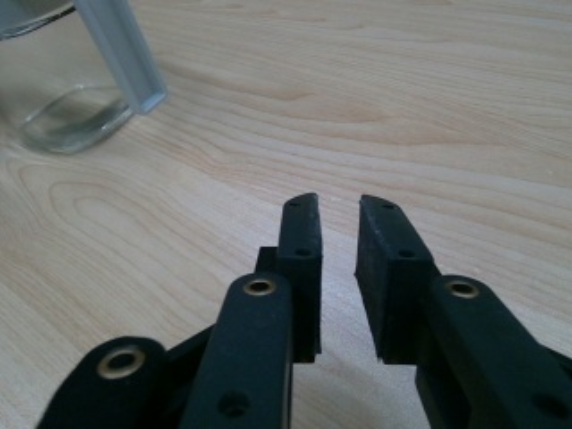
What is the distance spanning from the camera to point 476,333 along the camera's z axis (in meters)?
0.058

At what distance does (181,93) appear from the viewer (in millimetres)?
257

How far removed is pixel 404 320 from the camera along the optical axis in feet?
0.254

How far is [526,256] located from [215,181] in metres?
0.141

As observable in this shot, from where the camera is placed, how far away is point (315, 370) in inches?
5.00

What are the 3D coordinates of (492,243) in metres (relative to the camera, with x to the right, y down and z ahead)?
(0.081, 0.012, 0.149)

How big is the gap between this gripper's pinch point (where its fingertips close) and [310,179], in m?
0.079

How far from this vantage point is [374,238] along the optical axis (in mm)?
86

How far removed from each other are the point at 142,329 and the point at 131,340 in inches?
3.57

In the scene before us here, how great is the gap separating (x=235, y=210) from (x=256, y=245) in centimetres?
2.4

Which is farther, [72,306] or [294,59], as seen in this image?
[294,59]

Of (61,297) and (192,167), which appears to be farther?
(192,167)

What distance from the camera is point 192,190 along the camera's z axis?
19.4 centimetres

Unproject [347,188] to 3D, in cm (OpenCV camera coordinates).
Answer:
(2.9, -1.2, 18.0)

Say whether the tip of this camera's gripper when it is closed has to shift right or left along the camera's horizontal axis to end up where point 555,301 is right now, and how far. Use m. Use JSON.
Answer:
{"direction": "right", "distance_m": 0.079}

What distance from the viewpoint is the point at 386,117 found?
213 mm

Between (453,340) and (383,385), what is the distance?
7.0cm

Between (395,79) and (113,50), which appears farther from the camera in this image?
(395,79)

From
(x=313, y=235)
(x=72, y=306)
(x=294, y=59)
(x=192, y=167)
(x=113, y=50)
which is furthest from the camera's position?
(x=294, y=59)

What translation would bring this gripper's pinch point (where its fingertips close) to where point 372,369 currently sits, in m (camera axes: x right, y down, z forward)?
(0.013, 0.044, 0.013)

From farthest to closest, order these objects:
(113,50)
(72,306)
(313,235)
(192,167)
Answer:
(192,167) → (113,50) → (72,306) → (313,235)

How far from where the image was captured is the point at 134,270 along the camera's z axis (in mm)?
165

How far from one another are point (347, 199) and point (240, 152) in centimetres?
6.6

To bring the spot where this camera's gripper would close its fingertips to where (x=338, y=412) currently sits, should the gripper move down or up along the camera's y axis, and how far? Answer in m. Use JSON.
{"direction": "down", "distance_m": 0.054}

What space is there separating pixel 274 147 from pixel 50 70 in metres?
0.115

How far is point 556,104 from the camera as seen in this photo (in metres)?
0.203

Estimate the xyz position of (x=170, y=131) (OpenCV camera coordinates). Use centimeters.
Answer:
(-6.7, -4.8, 22.9)
